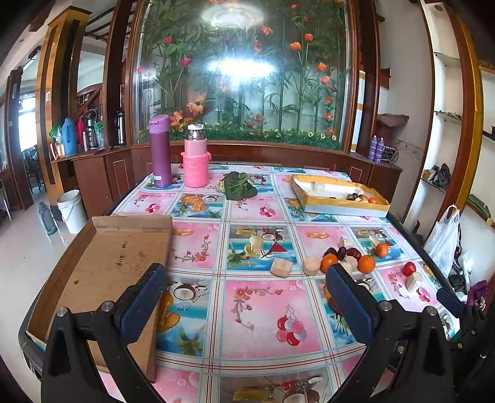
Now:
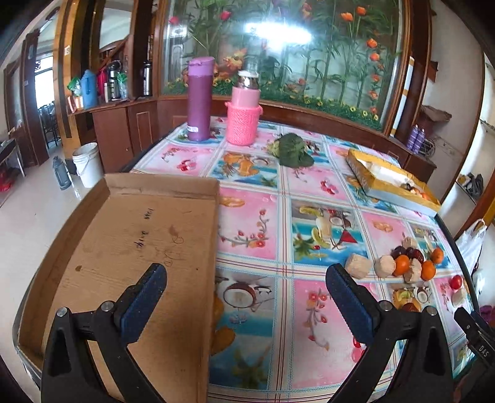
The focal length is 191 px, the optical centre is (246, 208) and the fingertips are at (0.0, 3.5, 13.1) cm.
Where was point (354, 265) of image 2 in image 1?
[275, 266]
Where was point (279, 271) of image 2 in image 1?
[215, 275]
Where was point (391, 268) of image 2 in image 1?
[315, 266]
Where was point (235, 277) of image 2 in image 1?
[182, 281]
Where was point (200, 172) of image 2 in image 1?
[162, 212]
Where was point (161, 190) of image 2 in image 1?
[133, 227]
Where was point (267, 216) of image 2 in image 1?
[209, 240]
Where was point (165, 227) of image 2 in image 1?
[136, 252]
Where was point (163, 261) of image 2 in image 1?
[134, 273]
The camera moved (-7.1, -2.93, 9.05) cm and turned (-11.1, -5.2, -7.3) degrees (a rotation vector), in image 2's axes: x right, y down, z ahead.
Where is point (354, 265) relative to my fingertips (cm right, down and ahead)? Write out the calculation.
Match in image 1: (275, 266)
Lens distortion: too large to triangulate
Estimated depth ≈ 20.0 cm
Right of the camera ≈ 13.3 cm
Down from the camera ≈ 7.0 cm
Offset = (right, down, depth) - fingertips = (13.3, 7.0, 20.0) - (0.0, 3.5, 13.1) = (13.3, 3.5, 6.9) cm
Would closing now pinch that exact spot? no
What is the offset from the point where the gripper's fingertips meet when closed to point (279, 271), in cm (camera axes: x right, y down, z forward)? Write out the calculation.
Match in image 1: (215, 275)
Lens distortion: too large to triangulate
Estimated depth ≈ 21.1 cm
Right of the camera ≈ 3.9 cm
Down from the camera ≈ 7.2 cm
Offset = (right, down, depth) - fingertips = (3.9, 7.2, 21.1) - (0.0, 3.5, 13.1) = (3.9, 3.7, 8.0) cm
Would closing now pinch that exact spot? no
